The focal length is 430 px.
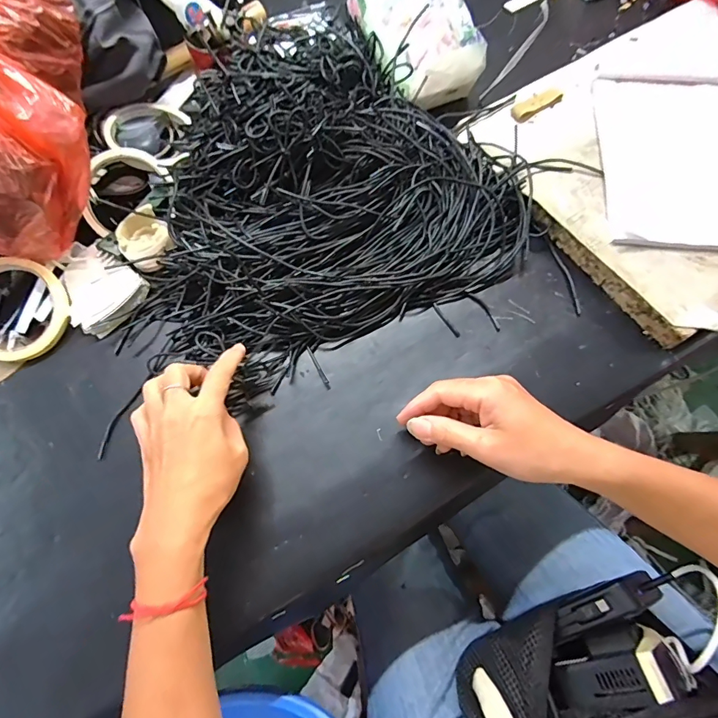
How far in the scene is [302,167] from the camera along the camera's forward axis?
0.393 m

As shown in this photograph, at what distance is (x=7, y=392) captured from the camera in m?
0.368

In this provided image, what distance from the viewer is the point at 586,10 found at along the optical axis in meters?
0.575

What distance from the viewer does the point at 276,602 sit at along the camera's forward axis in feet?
0.988

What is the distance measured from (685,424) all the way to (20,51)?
1317mm

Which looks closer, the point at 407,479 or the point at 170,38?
the point at 407,479

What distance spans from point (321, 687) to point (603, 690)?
2.276 ft

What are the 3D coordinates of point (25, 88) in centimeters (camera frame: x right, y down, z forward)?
(-25.3, -20.4, 31.4)

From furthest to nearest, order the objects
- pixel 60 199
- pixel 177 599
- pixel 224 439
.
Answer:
pixel 60 199, pixel 224 439, pixel 177 599

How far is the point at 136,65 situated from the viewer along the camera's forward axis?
0.424 metres

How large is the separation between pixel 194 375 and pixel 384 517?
0.613 feet

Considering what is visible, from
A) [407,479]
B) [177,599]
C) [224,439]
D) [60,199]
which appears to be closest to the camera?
[177,599]

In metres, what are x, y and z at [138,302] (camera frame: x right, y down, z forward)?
(-0.210, -0.053, 0.394)

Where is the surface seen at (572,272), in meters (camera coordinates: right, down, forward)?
(0.195, -0.079, 0.408)

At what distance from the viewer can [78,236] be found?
0.401 metres

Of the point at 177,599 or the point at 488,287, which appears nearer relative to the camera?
the point at 177,599

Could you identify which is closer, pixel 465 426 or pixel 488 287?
pixel 465 426

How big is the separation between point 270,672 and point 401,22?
1090 millimetres

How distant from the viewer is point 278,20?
530 mm

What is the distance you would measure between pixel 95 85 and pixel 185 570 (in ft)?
1.499

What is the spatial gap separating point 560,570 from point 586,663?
0.291ft

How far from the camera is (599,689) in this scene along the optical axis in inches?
12.60

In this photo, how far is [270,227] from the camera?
0.389 metres
